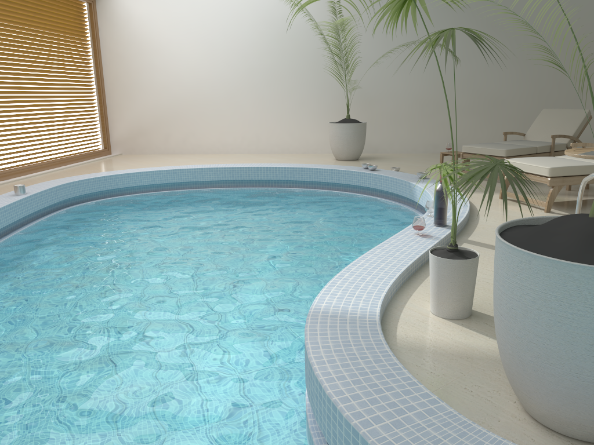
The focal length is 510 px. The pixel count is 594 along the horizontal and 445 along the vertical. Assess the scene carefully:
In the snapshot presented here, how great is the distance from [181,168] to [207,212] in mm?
1698

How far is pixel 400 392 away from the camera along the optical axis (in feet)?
6.06

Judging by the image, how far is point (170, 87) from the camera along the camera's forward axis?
10.1 meters

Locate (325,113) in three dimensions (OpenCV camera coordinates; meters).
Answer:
(0.55, -2.09, 9.84)

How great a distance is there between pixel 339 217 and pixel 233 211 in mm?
1333

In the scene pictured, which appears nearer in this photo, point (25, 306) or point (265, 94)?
point (25, 306)

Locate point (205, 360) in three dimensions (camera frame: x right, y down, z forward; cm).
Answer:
(-49, 74, 278)

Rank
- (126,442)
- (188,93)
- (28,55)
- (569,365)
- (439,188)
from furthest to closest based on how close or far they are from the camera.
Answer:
(188,93) > (28,55) > (439,188) > (126,442) > (569,365)

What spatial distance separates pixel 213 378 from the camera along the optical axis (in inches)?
102

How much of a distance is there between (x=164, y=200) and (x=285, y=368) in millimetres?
4851

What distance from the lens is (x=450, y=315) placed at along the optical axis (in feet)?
8.57

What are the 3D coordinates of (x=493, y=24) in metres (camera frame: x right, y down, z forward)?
(3.48, -3.51, 9.11)

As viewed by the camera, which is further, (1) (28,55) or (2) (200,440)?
(1) (28,55)

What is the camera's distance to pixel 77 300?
3.63m

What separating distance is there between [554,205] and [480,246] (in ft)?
6.04

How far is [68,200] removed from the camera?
6.80 m

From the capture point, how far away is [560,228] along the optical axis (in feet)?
5.69

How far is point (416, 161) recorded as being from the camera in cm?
868

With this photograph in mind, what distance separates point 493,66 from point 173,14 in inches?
237

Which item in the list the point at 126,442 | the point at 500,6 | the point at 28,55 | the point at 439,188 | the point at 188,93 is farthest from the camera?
the point at 188,93

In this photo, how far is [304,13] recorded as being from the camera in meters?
9.45

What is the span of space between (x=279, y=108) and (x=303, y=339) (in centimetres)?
751

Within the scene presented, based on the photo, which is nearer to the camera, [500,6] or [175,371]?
[175,371]
